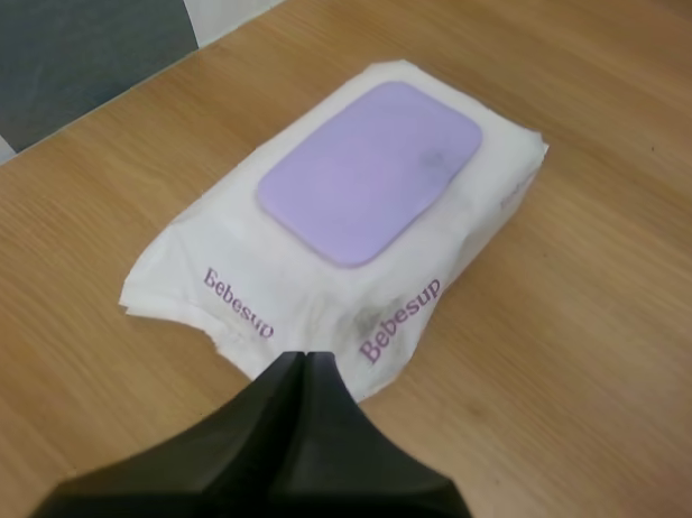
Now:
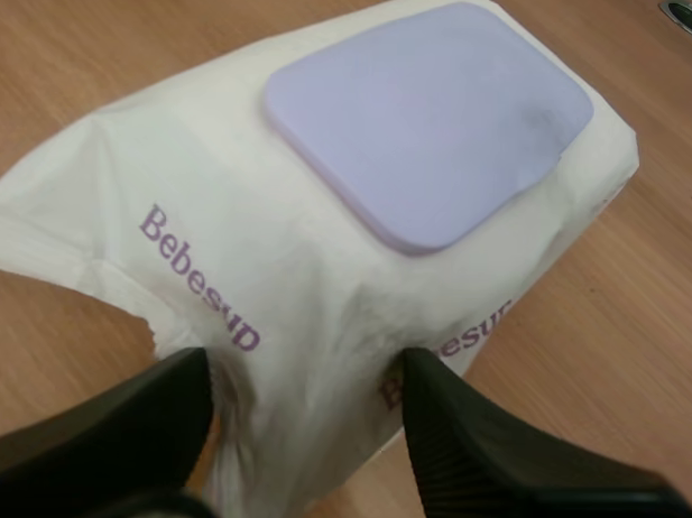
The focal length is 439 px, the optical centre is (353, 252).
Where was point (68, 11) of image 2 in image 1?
[139, 138]
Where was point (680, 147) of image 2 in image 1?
[642, 100]
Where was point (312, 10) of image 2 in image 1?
[299, 78]
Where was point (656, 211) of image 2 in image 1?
[611, 170]
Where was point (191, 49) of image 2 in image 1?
[219, 141]
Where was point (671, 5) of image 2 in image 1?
out of view
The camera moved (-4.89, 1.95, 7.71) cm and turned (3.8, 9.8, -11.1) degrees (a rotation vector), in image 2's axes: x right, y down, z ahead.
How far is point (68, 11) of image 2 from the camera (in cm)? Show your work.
In image 1: (139, 138)
Lens distortion: small
Corrected for the turn = (139, 138) rotated by (-3.8, -9.8, 11.1) degrees = (69, 109)
Parallax in y = 109 − 11 = 98 px
Pixels from centre = 109 − 252 = -143 px
Depth = (focal length × move down − pixels from centre × move ahead) ÷ parallax = (439 × 1.95 − (-143) × 7.71) ÷ 98 = (856.05 − (-1102.53)) ÷ 98 = 1958.58 ÷ 98 = 20.0 cm
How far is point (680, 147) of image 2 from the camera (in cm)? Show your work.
In image 1: (642, 100)
Lens distortion: small
Corrected for the turn = (642, 100) rotated by (-3.8, -9.8, 11.1) degrees = (559, 189)
Parallax in x = 559 − 680 = -121 px
Pixels from centre = 559 − 353 = 206 px
Depth = (focal length × move right − pixels from centre × move ahead) ÷ parallax = (439 × (-4.89) − 206 × 7.71) ÷ (-121) = (-2146.71 − 1588.26) ÷ (-121) = -3734.97 ÷ (-121) = 30.9 cm
